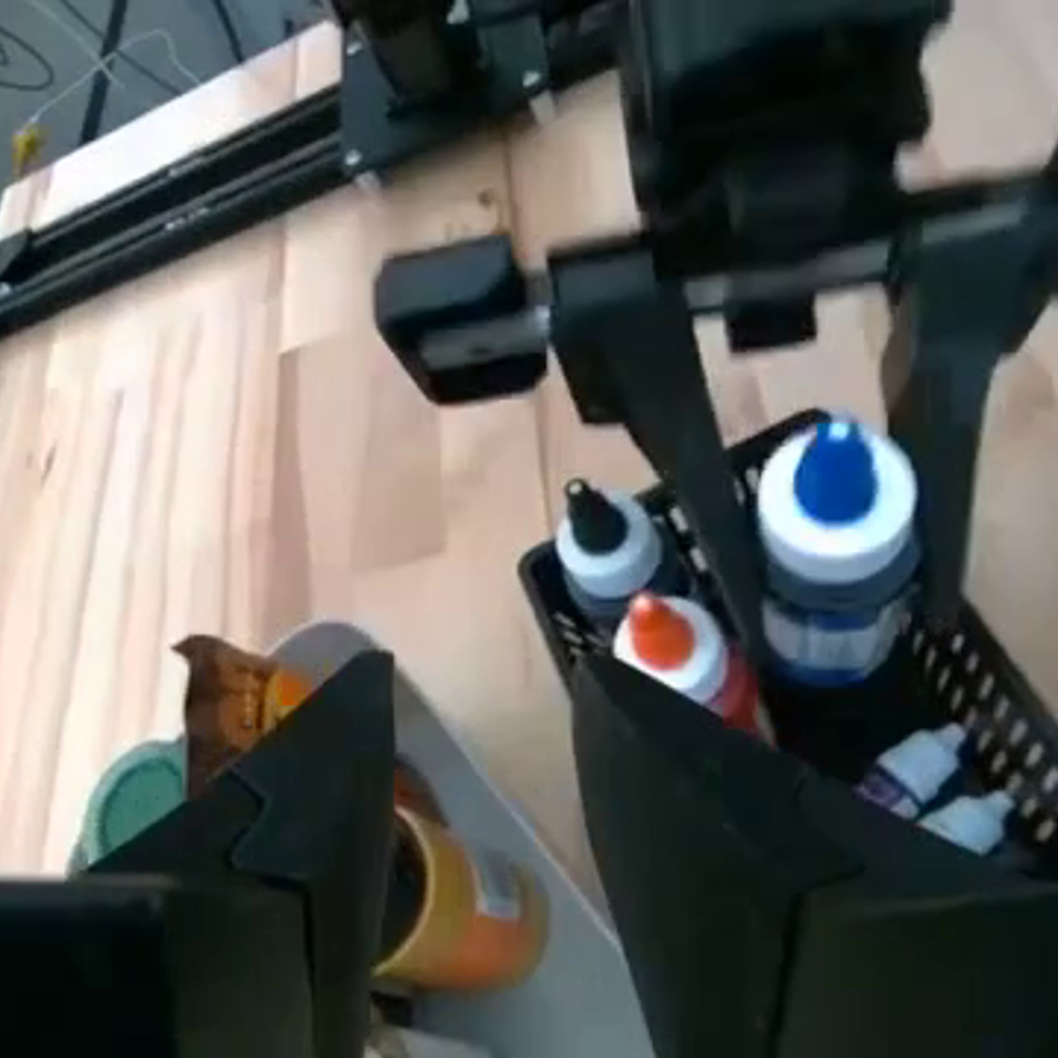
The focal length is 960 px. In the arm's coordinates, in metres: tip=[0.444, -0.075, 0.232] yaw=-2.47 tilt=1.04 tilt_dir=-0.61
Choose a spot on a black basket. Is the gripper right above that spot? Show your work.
Black basket: pixel (944, 680)
Spot straight below the gripper: (786, 1015)
Gap right in the image ≈ 0.067 m
Gap up in the image ≈ 0.080 m
Image right, in the arm's axes = (cos(yaw), sin(yaw)) = (cos(-2.47), sin(-2.47)) = (-0.783, -0.622)
Image up, in the arm's axes = (-sin(yaw), cos(yaw)) = (0.622, -0.783)
Move = gap right × image right + gap up × image up = 0.067 × (-0.783, -0.622) + 0.080 × (0.622, -0.783) = (-0.003, -0.104) m
Goal = tip + move = (0.444, -0.075) + (-0.003, -0.104) = (0.441, -0.179) m
Distance to move = √((-0.003)² + (-0.104)²) = 0.104 m
Lined up (within 0.02 m)? 0.104 ≥ 0.02, so no
